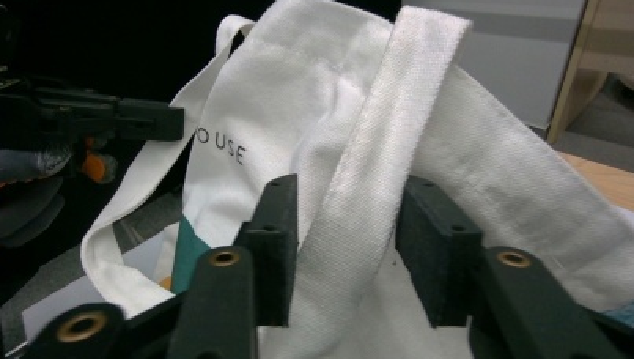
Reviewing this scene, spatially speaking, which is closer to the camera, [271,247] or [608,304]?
[271,247]

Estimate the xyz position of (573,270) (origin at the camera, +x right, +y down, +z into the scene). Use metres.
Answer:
(0.083, 0.029, 0.109)

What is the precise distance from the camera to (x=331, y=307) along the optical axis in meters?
0.098

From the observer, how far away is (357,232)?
0.313 ft

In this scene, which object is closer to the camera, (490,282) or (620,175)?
(490,282)

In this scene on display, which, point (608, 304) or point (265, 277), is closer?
point (265, 277)

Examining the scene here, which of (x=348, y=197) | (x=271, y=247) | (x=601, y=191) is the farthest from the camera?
(x=601, y=191)

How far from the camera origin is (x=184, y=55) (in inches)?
46.07

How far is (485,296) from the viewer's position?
64 millimetres

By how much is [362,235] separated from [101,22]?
1.192 metres

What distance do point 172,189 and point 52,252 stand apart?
0.454 m

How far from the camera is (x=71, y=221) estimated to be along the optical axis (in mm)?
1210

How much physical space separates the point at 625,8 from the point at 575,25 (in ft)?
0.396

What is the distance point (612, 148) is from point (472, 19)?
73.8 centimetres

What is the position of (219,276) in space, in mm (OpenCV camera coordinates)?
(-18, 17, 61)

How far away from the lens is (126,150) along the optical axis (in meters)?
1.208

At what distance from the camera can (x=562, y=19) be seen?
1.127m

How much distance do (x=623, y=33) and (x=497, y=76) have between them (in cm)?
39.3

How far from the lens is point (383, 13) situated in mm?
1313

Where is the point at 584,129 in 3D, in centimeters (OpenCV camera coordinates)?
(112.4, -20.8, 141.5)

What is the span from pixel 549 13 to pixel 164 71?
1.318 meters

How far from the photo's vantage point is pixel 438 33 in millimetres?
98

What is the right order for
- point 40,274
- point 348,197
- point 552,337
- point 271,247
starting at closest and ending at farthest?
point 552,337
point 271,247
point 348,197
point 40,274
